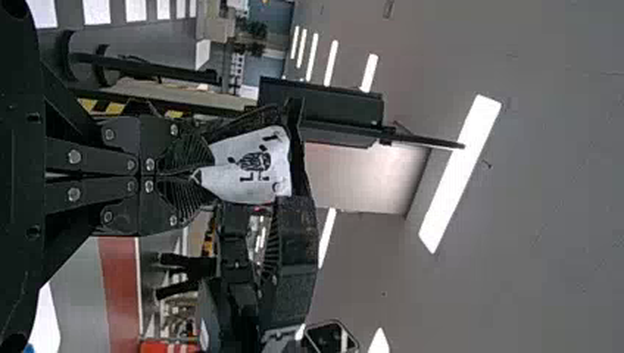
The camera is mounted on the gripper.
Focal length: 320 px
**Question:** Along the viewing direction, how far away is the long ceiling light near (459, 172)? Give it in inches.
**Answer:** Approx. 92.3 inches.

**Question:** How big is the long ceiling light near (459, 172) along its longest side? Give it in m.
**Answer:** Approx. 1.237 metres.

